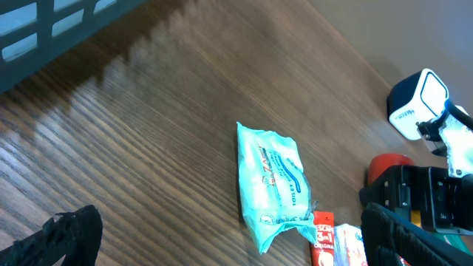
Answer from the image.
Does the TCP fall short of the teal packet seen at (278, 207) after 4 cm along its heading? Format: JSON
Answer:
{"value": true}
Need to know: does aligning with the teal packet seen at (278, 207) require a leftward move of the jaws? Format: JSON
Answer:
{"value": false}
